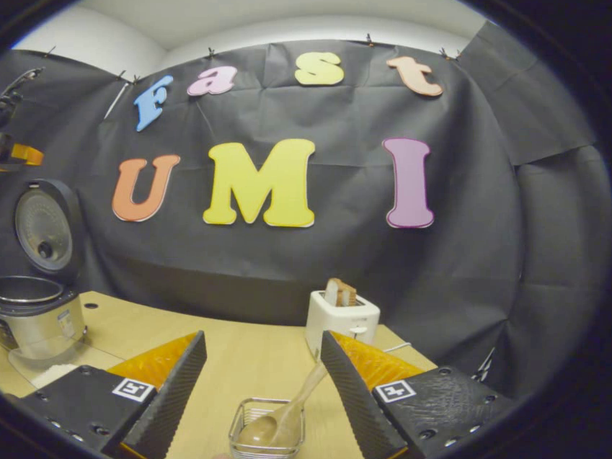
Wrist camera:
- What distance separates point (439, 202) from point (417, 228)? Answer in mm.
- 120 mm or so.
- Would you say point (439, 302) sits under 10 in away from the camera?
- nope
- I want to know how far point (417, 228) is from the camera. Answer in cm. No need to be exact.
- The camera is 64 cm from point (417, 228).
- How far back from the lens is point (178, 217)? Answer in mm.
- 725 mm.
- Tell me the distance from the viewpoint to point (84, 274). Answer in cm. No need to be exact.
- Approximately 71 cm.
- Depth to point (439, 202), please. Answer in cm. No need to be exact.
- Around 64 cm.
